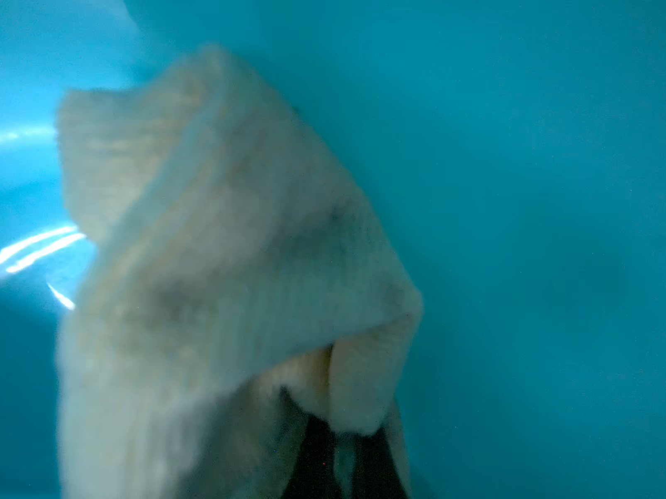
Operator: Need depth of the surface at (76, 170) from the camera.
[1] 37 mm
[2] 67 mm
Robot: 2
Operator: What is the depth value of the surface at (366, 450)?
[1] 120 mm
[2] 78 mm
Robot: 2
Operator: Let me know whether the surface at (64, 182) is farther from the camera than 40 mm.
[1] Yes
[2] No
Robot: 1
Operator: Please report the distance between the lens and the surface at (310, 469).
[1] 69 mm
[2] 38 mm
[3] 11 mm
[4] 21 mm
Robot: 1
Operator: What's the distance to the surface at (297, 439) from the camera position?
[1] 85 mm
[2] 54 mm
Robot: 1
Operator: How far off is the surface at (296, 481) from whoever took this picture?
[1] 130 mm
[2] 66 mm
[3] 254 mm
Robot: 2
Operator: distance the surface at (64, 182) and the surface at (76, 170)
A rough figure will do.
Robot: 5 mm
Operator: Estimate the camera's range to the surface at (332, 409).
[1] 46 mm
[2] 80 mm
[3] 15 mm
[4] 27 mm
Robot: 2
